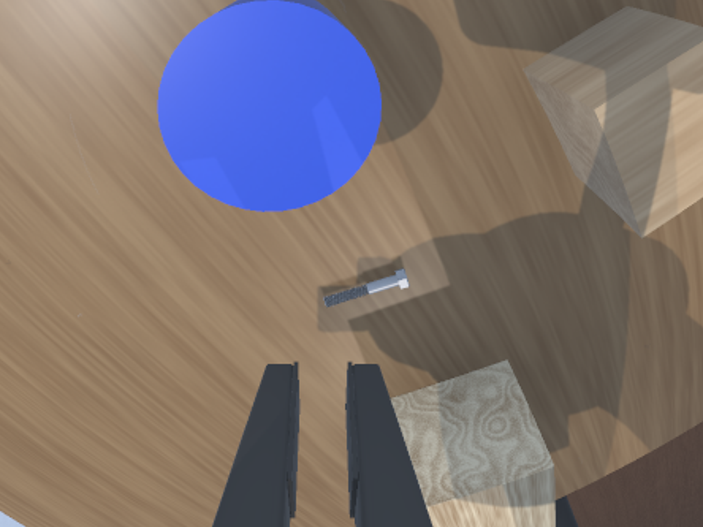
(1) Which is closer to the camera if you compare the bolt @ (369, 288) and the cylinder @ (269, 103)? Format: JSON
Solution: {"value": "cylinder"}
(2) Tell me the distance from the camera to the cube @ (478, 461). In inches, please. Format: JSON
Solution: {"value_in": 6.9}
(3) Please report the distance between the lens and the block @ (643, 113). In inches, please. Format: JSON
Solution: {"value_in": 4.3}
